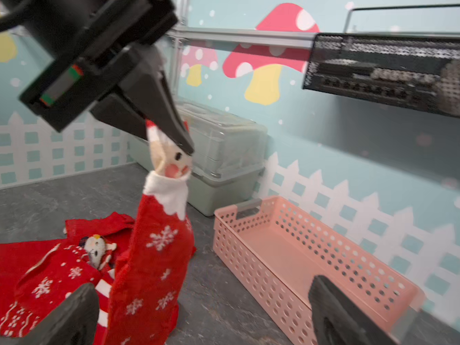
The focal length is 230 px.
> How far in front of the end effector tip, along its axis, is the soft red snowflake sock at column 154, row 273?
Approx. 5.4 centimetres.
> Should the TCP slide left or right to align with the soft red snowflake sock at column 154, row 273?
From what I can see, left.
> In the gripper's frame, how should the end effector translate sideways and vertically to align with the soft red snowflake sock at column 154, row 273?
Move the gripper 3.3 centimetres to the left and 4.7 centimetres down.
